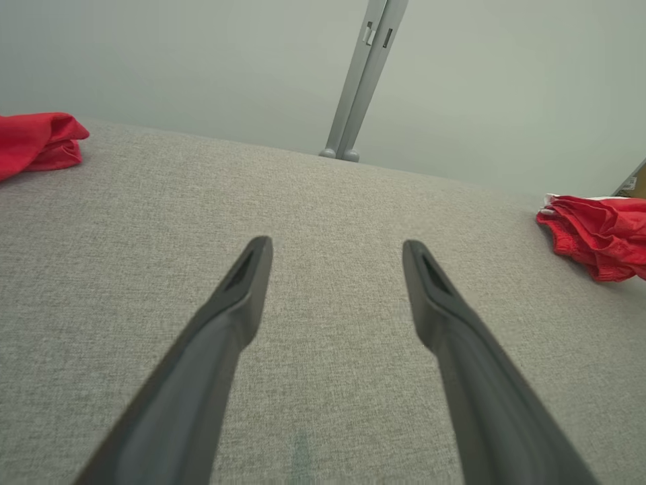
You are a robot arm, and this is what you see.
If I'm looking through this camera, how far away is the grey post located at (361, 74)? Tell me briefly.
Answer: It's 60.6 cm away.
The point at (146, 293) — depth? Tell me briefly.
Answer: Roughly 19.0 cm from the viewpoint.
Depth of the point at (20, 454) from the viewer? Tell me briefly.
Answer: Around 12.6 cm.
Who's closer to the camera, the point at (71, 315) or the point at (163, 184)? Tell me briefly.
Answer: I'd say the point at (71, 315).
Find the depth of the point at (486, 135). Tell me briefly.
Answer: 76.7 cm.
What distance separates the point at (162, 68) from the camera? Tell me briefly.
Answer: 49.0 cm or so.
